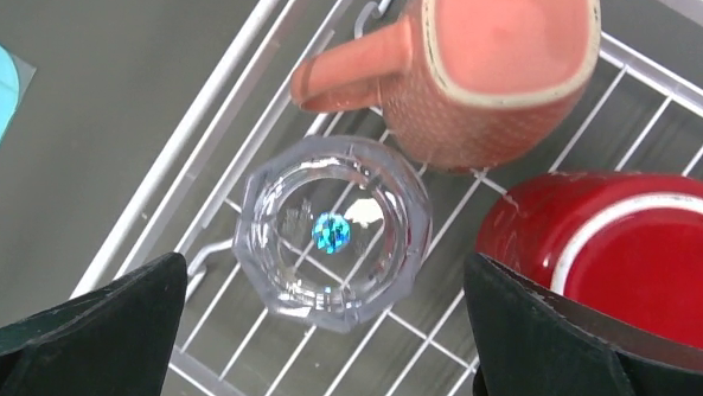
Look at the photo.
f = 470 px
Input: Relative to the red mug at x=621, y=243, is a leftward gripper move in the camera view a move away from or toward it?
Output: away from
Input: If the box drawn around the pink mug at x=490, y=53 is expanded until it covers the red mug at x=621, y=243 too, which vertical edge of the box stays where it was, the right or left one?
Output: left
Input: Sorting the red mug at x=621, y=243 and the pink mug at x=490, y=53 by pixel row counted from the top, smallest first, which ends up first in the list: the pink mug at x=490, y=53 or the red mug at x=621, y=243?
Output: the pink mug
Input: Seen from the wrist camera, if the gripper carried a box over to the pink mug at x=490, y=53, which way would the gripper move, left or right?
Output: right
Input: In a y-up frame laid over the photo, is the y component of the offset vector from the red mug at x=621, y=243 toward the pink mug at x=490, y=53 positive or negative?
Output: positive
